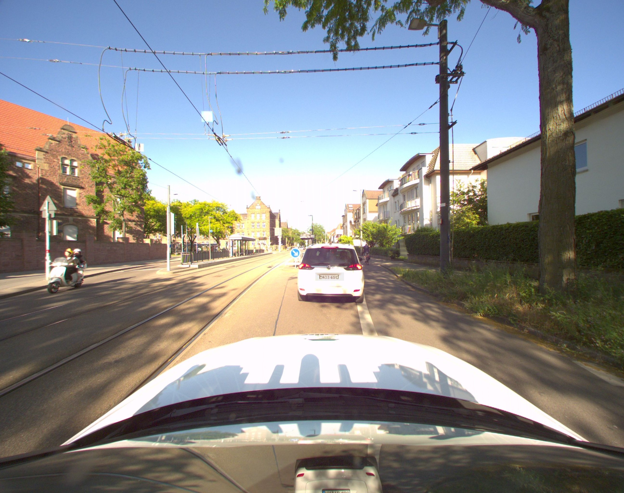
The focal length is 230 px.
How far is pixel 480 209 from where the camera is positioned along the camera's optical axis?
18.2 m

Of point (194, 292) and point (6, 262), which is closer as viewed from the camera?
point (194, 292)

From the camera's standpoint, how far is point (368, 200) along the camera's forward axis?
163 feet

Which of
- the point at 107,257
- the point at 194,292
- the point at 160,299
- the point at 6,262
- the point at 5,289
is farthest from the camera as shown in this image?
the point at 107,257

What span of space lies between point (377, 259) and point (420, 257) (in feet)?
25.9

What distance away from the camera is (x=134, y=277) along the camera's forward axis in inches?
499

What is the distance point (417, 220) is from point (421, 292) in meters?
20.9

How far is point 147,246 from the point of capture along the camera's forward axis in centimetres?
2951

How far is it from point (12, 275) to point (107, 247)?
32.4 feet

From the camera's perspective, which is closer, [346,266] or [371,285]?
[346,266]

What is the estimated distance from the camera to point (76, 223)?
102 ft

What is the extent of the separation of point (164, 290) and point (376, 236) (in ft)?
83.4

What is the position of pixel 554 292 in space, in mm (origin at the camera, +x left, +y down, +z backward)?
(-3885, 760, -3812)

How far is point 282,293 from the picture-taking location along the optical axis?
25.1ft

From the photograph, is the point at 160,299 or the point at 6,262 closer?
the point at 160,299

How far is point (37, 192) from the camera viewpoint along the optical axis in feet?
93.7

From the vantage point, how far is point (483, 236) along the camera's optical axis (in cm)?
1077

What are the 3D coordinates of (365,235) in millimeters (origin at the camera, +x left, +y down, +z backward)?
(-7343, -1479, -34761)

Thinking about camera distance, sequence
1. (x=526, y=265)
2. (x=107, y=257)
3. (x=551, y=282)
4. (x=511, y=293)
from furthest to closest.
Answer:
(x=107, y=257) → (x=526, y=265) → (x=511, y=293) → (x=551, y=282)

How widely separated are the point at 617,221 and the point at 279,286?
994 cm

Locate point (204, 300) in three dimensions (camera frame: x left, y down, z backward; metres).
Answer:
(3.29, 1.61, -6.86)

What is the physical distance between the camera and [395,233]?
2908cm

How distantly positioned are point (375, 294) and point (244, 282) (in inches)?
235
